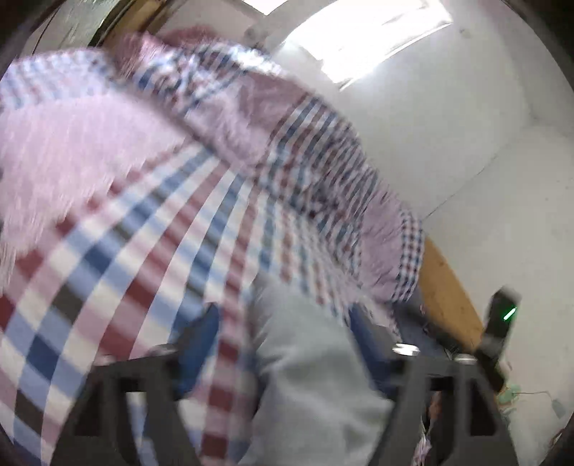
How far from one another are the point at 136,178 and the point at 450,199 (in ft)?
6.363

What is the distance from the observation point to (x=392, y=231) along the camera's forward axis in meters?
0.935

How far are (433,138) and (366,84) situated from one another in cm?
60.9

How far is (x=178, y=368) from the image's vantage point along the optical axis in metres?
0.065

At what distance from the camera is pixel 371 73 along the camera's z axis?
0.906 meters

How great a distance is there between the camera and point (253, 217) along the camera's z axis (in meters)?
0.449

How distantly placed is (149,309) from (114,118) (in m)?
0.368

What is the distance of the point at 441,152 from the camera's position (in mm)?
1167

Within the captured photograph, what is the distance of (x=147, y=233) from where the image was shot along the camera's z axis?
223 mm

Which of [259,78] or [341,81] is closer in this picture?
[259,78]

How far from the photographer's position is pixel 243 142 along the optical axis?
547 mm

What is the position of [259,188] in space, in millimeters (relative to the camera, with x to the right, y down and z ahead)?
(-61, -159, 562)

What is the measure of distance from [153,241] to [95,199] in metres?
0.089

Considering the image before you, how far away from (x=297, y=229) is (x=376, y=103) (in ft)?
3.476

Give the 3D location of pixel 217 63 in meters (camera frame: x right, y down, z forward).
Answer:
(-0.228, -0.650, 0.546)

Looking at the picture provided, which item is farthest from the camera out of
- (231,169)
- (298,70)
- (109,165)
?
(298,70)

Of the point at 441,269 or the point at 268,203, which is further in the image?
the point at 441,269

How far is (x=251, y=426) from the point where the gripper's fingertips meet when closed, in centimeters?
15.2

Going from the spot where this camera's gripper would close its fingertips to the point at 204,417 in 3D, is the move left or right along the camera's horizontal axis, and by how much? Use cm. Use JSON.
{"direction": "left", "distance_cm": 6.9}

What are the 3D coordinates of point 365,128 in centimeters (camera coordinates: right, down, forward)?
(49.3, -72.2, 112.4)

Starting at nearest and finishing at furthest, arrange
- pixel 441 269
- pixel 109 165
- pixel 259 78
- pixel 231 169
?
pixel 109 165 → pixel 231 169 → pixel 259 78 → pixel 441 269

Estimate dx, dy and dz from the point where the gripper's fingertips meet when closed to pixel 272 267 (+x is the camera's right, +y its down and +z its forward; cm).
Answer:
(-1.9, -0.1, 26.0)

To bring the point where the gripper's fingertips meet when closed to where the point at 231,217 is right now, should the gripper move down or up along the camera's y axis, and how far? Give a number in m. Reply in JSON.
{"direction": "up", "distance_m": 0.092}

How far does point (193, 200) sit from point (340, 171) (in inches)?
27.24

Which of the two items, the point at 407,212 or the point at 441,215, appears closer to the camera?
the point at 407,212

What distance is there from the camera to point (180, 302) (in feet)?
0.664

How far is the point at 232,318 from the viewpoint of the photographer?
250 mm
